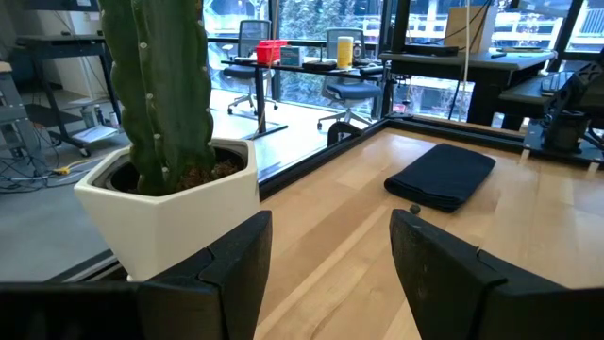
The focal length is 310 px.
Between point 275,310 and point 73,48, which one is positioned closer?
point 275,310

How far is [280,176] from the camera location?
505mm

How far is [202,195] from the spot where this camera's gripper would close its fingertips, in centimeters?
14.1

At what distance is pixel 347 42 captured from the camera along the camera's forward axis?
208.1 centimetres

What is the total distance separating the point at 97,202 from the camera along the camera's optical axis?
0.721ft

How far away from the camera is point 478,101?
94.8 centimetres

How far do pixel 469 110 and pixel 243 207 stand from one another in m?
0.945

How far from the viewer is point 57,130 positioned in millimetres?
2966

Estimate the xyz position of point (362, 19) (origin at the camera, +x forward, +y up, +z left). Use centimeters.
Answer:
(318.0, 160.3, -60.9)

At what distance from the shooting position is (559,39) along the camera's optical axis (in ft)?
5.199

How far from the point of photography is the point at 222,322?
0.062 m

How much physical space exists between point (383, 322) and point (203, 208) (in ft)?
0.630

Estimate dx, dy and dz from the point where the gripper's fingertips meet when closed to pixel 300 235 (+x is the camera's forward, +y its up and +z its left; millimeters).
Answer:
(281, -61, 15)

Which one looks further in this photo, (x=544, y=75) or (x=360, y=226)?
(x=544, y=75)

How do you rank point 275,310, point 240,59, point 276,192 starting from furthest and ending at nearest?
1. point 240,59
2. point 276,192
3. point 275,310

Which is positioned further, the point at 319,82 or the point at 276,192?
the point at 319,82

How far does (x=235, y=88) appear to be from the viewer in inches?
157.72

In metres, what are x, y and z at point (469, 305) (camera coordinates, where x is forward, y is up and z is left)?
(0.062, -0.027, -0.034)

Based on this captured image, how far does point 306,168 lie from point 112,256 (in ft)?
1.058

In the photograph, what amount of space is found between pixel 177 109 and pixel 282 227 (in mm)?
228

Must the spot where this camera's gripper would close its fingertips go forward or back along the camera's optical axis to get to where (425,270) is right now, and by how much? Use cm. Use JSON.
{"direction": "back", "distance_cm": 3.0}

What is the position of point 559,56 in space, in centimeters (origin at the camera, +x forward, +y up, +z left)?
(158.4, 61.0, -133.4)

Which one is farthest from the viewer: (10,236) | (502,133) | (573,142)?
(10,236)

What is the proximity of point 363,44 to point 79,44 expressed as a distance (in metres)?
2.594

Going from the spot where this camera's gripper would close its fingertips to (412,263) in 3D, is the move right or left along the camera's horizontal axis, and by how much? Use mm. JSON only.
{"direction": "right", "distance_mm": 21}

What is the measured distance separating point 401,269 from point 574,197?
0.561 metres

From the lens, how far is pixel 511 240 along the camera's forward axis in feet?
1.274
